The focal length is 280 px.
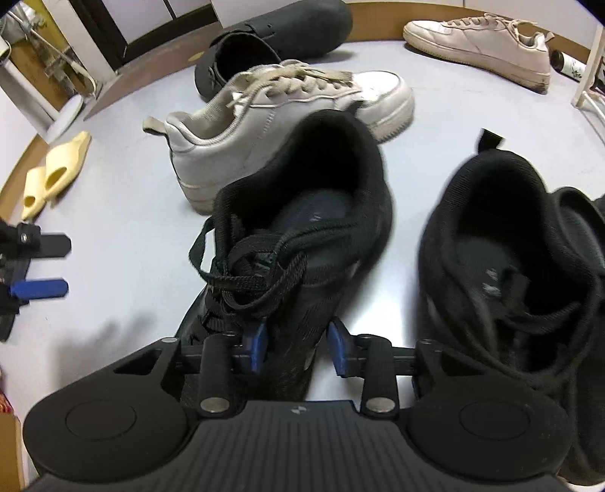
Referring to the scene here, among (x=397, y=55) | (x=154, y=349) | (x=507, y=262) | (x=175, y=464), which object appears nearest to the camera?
(x=175, y=464)

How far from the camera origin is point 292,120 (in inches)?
8.97

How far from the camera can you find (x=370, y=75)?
0.264m

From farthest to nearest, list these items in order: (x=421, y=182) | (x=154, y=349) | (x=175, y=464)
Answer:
(x=421, y=182) → (x=154, y=349) → (x=175, y=464)

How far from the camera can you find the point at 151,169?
0.376 meters

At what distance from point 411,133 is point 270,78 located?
0.180 m

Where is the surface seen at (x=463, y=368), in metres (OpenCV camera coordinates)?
(0.050, 0.034, 0.071)

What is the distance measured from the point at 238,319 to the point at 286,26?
0.465m

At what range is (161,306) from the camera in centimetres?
25.9

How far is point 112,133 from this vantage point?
1.669ft

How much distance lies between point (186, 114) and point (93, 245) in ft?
0.822

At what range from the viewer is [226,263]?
0.425 ft

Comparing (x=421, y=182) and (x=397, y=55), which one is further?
(x=397, y=55)

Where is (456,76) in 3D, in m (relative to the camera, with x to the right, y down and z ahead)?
(0.253, -0.294, 0.335)

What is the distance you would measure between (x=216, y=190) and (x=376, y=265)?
0.168 m

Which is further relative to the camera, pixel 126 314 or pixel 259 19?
pixel 259 19

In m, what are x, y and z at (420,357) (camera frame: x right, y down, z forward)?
(0.039, 0.033, 0.081)

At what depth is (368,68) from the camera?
1.247ft

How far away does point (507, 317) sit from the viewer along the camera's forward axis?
0.112m

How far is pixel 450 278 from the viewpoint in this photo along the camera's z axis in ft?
0.368

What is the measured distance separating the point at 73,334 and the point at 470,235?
0.447m

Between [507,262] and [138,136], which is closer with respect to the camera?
[507,262]

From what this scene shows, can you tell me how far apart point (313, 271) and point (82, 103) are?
4.405 feet
